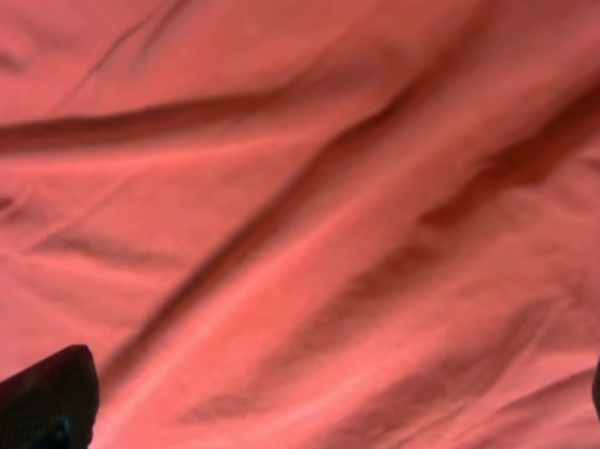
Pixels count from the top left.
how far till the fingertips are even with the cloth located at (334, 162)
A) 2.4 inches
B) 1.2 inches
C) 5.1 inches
C)
